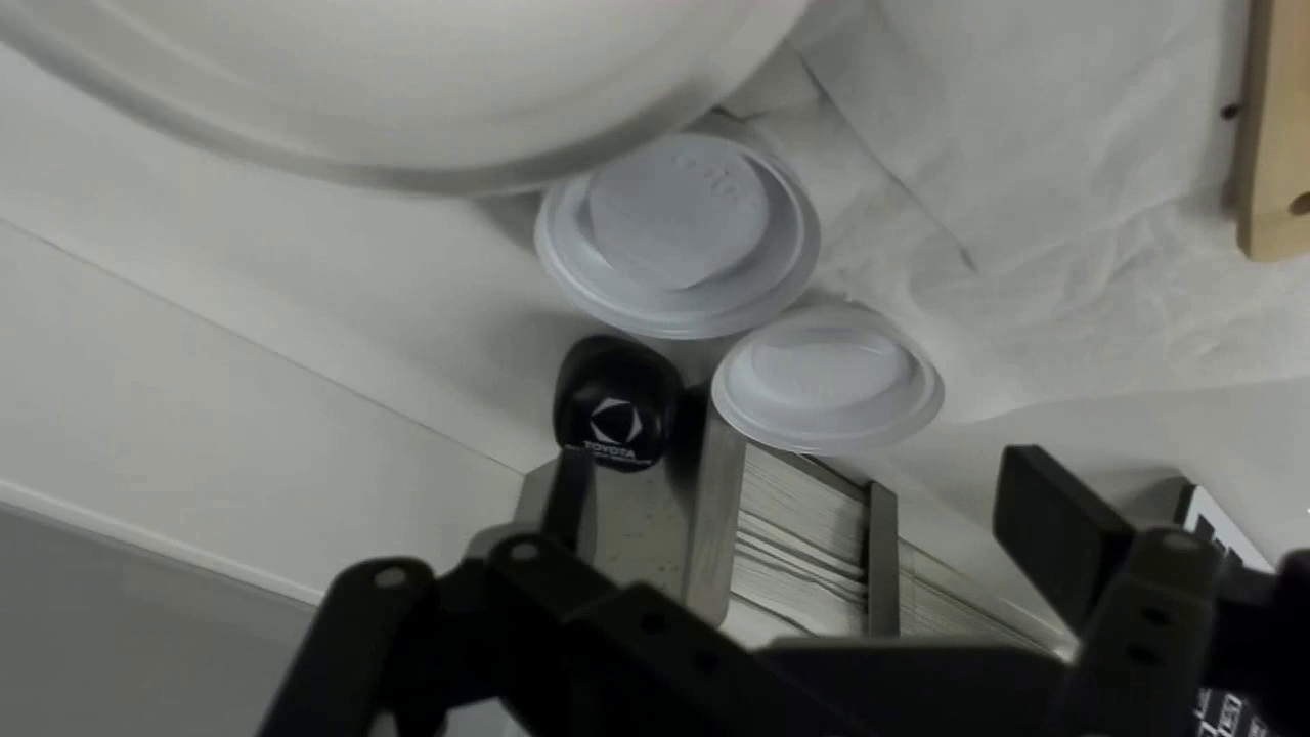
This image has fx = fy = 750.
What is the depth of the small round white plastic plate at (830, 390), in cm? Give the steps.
Physical size ≈ 8.8 cm
Edges: (721, 414), (924, 353)
Apparent size = √((924 − 721)² + (414 − 353)²) = 212 px
Depth = focal length × physical size ÷ apparent size = 750 × 8.8 ÷ 212 = 31.1 cm
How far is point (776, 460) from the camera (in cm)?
36.6
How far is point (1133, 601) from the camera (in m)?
0.09
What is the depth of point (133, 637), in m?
0.31
